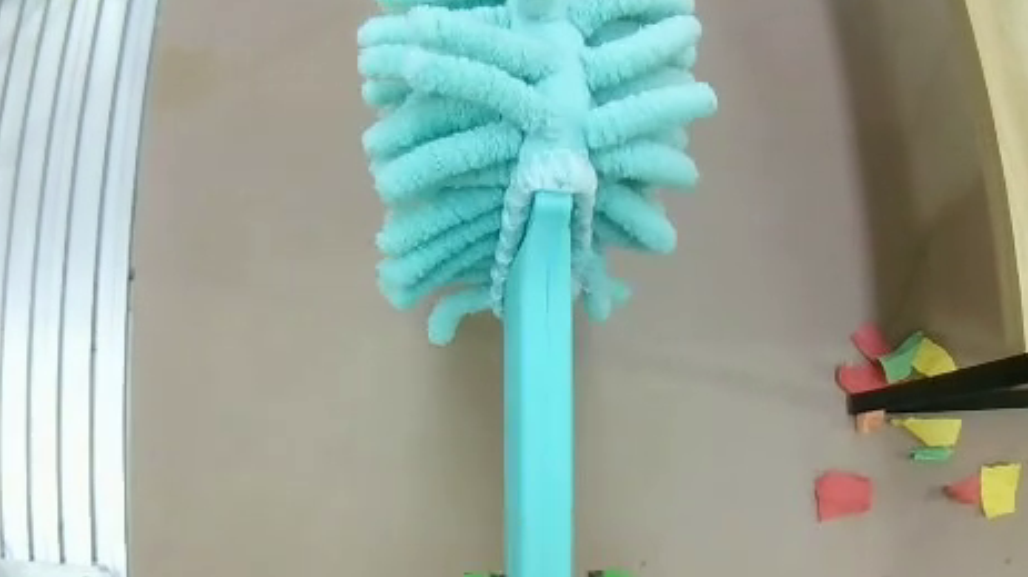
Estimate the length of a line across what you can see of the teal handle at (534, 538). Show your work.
Real size ~ 1.0 cm
Endpoints: (507, 538), (571, 538)
Size in the image = 571 - 507 = 64 px
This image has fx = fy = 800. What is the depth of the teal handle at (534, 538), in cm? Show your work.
Distance from the camera = focal length * real size / size in the image = 800 * 1.0 / 64 = 12.5 cm
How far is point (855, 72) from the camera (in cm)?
42.7
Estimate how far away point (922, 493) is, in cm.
40.3
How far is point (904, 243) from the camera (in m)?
0.416
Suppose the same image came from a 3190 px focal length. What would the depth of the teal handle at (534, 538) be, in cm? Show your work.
Distance from the camera = focal length * real size / size in the image = 3190 * 1.0 / 64 = 49.8 cm
